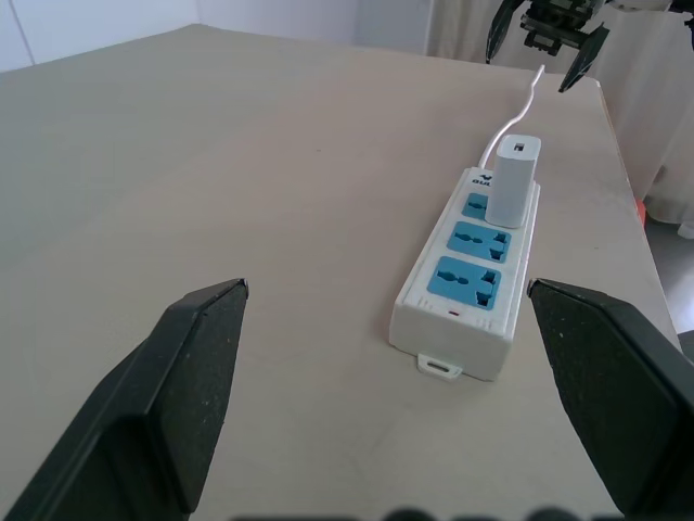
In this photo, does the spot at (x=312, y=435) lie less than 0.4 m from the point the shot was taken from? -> Yes
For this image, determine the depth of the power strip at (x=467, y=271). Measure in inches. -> 8.8 in
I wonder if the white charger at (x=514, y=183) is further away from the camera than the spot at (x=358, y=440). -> Yes
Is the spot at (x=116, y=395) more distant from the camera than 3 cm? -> Yes
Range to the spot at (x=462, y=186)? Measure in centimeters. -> 29.9 cm
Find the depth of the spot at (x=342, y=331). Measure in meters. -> 0.238 m
